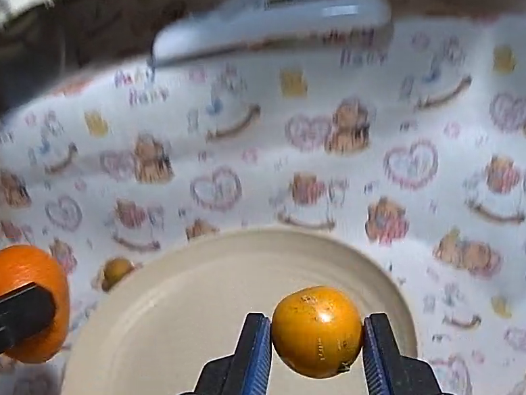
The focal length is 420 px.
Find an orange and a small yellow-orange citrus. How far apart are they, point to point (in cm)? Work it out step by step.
Orange: pixel (20, 274), depth: about 13.0 cm
Small yellow-orange citrus: pixel (317, 332), depth: about 11.1 cm
Gap in the image plane: about 11.5 cm
Depth gap = 13.0 - 11.1 = 1.9 cm
Total distance = sqrt(gap in the image plane^2 + depth gap^2) = sqrt(11.5^2 + 1.9^2) = 11.7 cm
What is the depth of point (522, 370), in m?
0.201
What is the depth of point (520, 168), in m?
0.245
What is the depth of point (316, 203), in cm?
28.4
